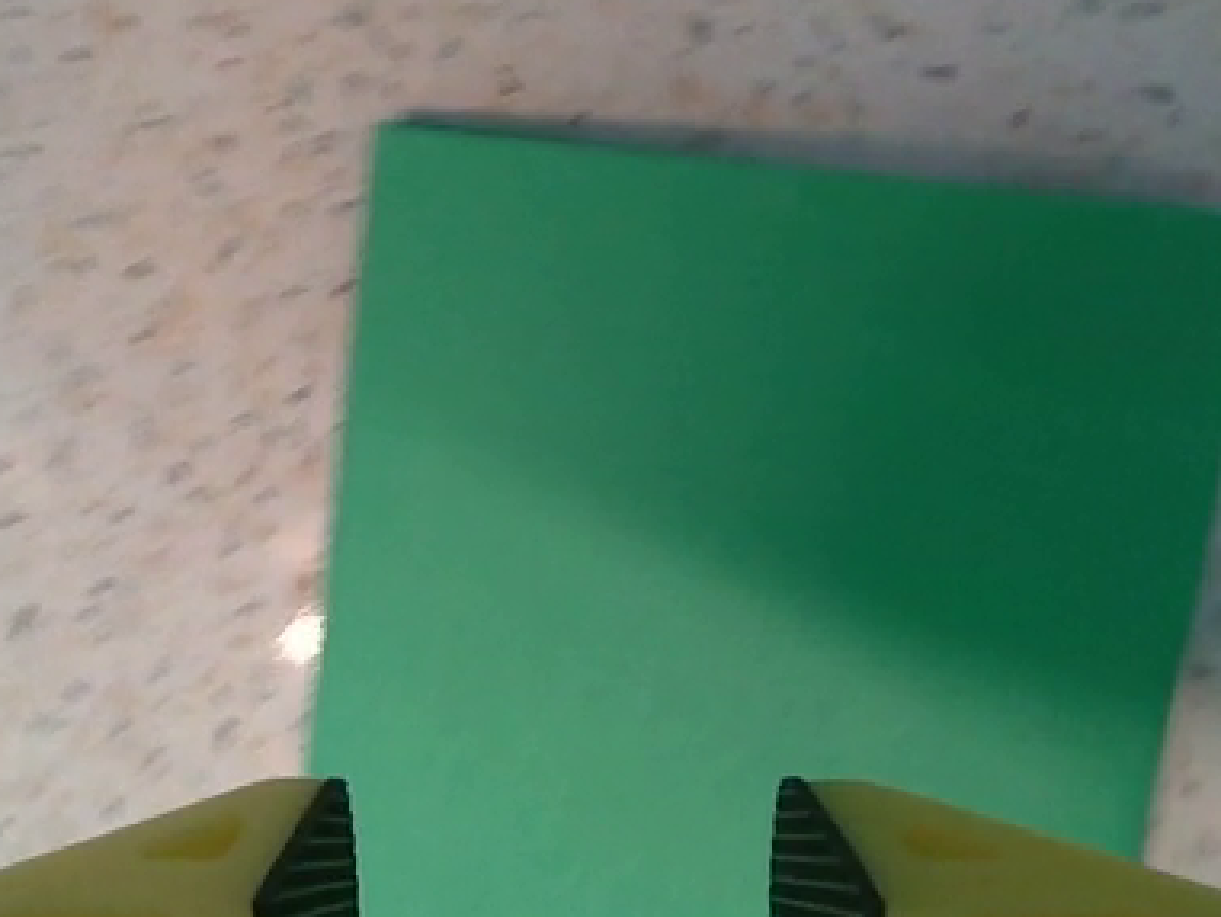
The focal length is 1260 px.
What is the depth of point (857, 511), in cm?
13.4
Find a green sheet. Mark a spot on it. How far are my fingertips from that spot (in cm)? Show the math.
Where the fingertips would meet: pixel (564, 841), depth ≈ 9.3 cm
Green sheet: pixel (757, 472), depth ≈ 13.8 cm
Ahead = object depth - fingertip depth = 13.8 - 9.3 = 4.5 cm
Right of the fingertips ≈ 2.2 cm
Down from the fingertips ≈ -2.4 cm
Straight-line distance = sqrt(ahead^2 + right^2 + down^2) = sqrt(4.5^2 + 2.2^2 + (-2.4)^2) = 5.6 cm
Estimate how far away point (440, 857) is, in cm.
15.5
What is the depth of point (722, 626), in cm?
14.0
